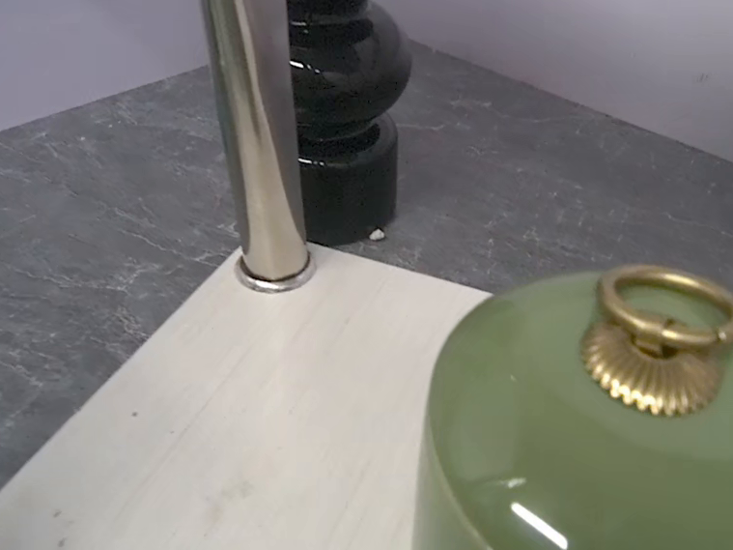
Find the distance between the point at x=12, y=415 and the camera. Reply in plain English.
Looks like 29.2 cm.
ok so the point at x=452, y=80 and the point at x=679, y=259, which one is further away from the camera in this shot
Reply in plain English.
The more distant is the point at x=452, y=80.
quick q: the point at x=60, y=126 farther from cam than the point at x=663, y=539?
Yes.
